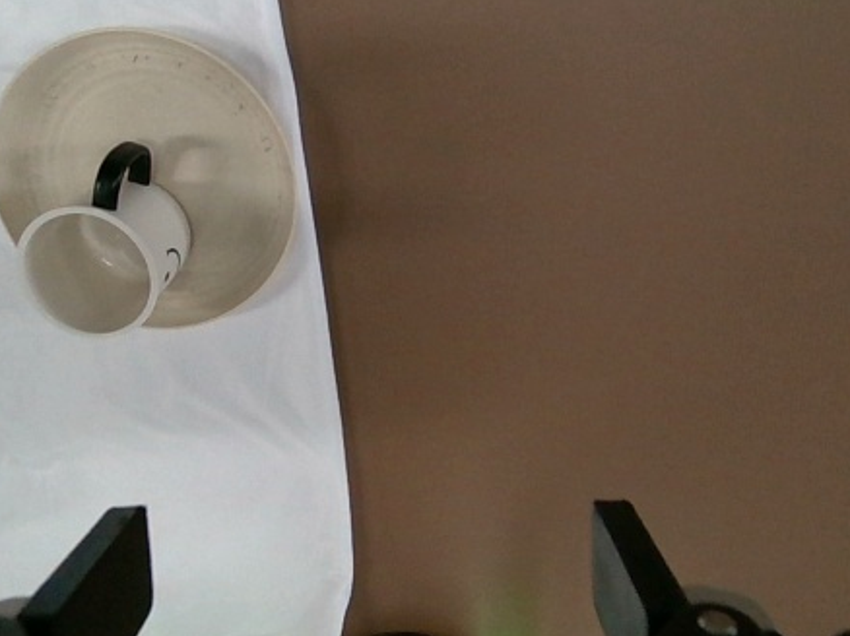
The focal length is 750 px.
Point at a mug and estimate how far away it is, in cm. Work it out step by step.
Position in the image: (99, 258)
Endpoints: (44, 310), (171, 196)
Size in pixels = sqrt((171 - 44)**2 + (310 - 196)**2) = 171 px
Actual size ~ 11.9 cm
Depth = focal length * actual size / size in pixels = 750 * 11.9 / 171 = 52.2 cm
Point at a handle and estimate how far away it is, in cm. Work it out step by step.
Position in the image: (130, 158)
Endpoints: (116, 208), (132, 142)
Size in pixels = sqrt((132 - 116)**2 + (208 - 142)**2) = 68 px
Actual size ~ 4.9 cm
Depth = focal length * actual size / size in pixels = 750 * 4.9 / 68 = 54.0 cm
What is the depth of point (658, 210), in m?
0.553
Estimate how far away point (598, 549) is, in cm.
14.3
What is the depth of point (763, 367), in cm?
59.4
